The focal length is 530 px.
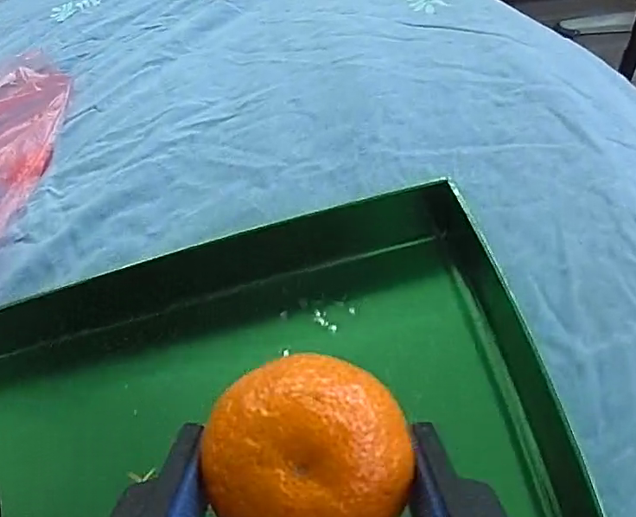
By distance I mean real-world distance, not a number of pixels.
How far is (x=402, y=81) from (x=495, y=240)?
139mm

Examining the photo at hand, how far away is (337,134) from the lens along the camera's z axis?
0.29m

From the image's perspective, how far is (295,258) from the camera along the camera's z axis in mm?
229

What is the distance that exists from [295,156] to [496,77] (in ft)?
0.45

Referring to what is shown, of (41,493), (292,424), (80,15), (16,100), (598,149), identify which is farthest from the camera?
(80,15)

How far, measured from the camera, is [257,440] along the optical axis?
3.72 inches

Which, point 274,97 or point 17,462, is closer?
point 17,462

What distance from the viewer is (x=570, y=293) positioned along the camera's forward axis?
0.20 meters

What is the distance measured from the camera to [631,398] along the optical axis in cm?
16.2

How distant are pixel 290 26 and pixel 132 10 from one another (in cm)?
22.4

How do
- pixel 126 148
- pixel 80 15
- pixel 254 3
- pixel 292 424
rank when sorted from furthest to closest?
1. pixel 80 15
2. pixel 254 3
3. pixel 126 148
4. pixel 292 424

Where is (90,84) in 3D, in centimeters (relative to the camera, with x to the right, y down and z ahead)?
(-18.8, -14.8, 39.9)

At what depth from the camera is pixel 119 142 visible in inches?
12.81

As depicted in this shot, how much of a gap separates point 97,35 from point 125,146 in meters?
0.24

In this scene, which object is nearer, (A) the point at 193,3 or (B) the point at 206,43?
(B) the point at 206,43

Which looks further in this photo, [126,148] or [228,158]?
[126,148]

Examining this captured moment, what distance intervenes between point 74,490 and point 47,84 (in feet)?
1.20

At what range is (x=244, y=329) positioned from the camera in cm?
22.1

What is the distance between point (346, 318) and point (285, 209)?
0.225 feet

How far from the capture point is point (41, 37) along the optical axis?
0.52 metres

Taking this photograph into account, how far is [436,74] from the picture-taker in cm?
31.5

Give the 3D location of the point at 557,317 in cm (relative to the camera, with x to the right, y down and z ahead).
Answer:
(9.4, 2.2, 19.2)

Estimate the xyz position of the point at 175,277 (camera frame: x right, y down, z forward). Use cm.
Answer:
(-6.1, 0.8, 22.3)
